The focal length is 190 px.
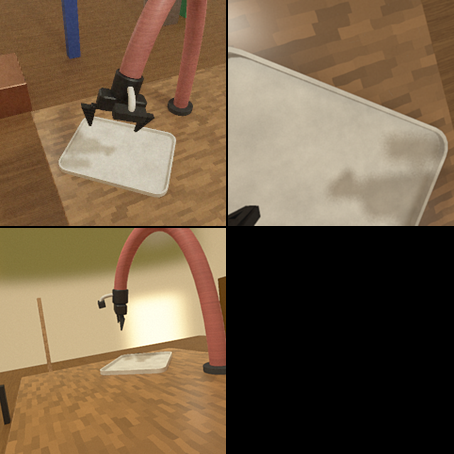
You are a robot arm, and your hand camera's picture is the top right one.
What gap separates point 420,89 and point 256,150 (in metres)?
0.221

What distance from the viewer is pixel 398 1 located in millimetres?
238

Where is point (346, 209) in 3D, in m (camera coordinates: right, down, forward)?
(0.008, 0.131, 0.264)

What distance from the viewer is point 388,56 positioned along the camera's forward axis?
0.246 meters

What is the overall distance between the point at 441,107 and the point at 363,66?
0.422 ft

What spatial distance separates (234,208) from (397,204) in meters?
0.207

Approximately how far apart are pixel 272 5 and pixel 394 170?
253mm

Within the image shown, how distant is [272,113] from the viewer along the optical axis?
9.40 inches

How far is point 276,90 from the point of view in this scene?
236mm

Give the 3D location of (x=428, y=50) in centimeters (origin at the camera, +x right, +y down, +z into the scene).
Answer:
(11.9, -8.6, 25.0)

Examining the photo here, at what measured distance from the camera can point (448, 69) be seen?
89.4cm

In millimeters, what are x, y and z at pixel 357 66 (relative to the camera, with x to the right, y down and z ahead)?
(22, -59, 244)

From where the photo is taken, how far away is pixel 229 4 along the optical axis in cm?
22.4

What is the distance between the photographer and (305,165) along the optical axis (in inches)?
9.87

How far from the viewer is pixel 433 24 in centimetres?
85.8

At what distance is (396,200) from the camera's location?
27.0 cm
